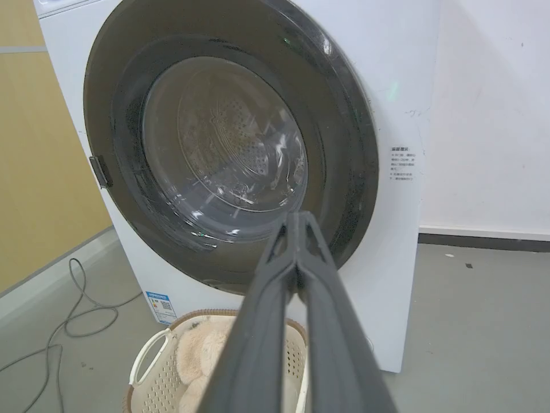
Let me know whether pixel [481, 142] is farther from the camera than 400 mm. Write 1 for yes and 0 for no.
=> 1
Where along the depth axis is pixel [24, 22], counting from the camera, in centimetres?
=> 86.8 cm
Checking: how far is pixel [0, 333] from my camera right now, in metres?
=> 0.856 m
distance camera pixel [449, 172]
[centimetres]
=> 80.5 cm
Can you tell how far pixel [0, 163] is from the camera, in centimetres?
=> 86.5 cm
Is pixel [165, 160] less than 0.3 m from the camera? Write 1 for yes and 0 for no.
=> 0
